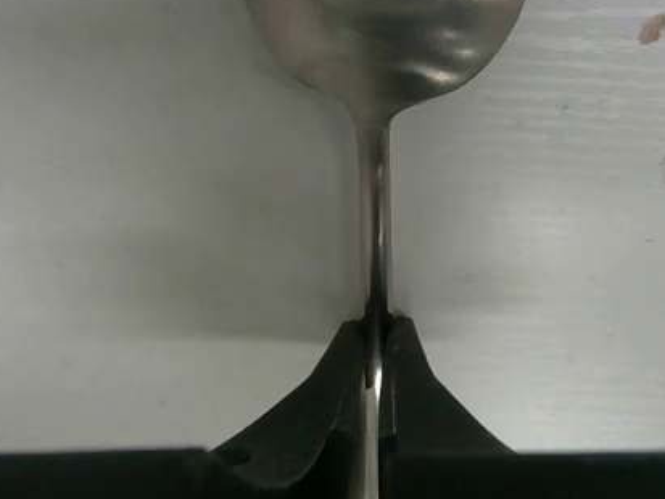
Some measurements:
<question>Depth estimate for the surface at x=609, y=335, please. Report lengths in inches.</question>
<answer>about 5.6 in</answer>
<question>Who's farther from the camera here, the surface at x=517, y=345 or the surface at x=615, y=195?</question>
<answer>the surface at x=517, y=345</answer>
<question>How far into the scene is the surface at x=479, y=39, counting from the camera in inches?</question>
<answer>about 4.2 in</answer>
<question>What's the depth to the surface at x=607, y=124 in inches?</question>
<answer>about 4.6 in</answer>
